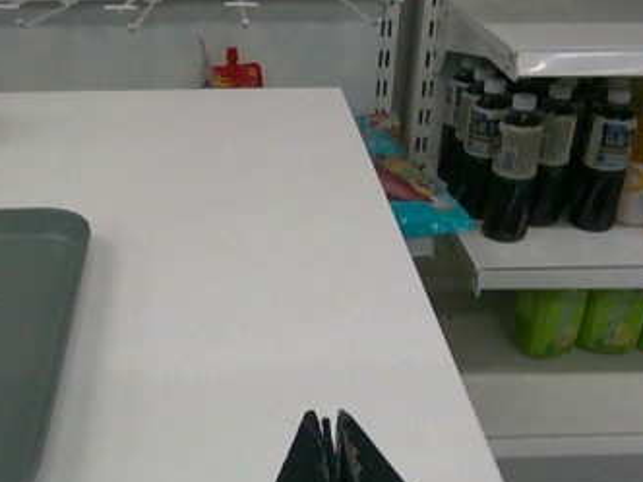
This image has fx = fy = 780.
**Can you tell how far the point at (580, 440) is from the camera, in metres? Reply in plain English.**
From the viewpoint of this photo, the point at (580, 440) is 1.16m away.

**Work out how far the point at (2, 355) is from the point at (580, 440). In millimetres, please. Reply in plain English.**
The vector from the point at (2, 355) to the point at (580, 440) has a length of 987mm.

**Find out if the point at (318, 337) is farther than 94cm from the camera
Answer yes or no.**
no

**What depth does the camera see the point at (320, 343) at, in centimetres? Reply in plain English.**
Measured from the camera, the point at (320, 343) is 40cm away.

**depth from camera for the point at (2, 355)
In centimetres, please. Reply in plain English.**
The point at (2, 355) sits 37cm from the camera.

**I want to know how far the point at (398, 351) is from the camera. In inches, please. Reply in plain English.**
The point at (398, 351) appears at a camera distance of 16in.

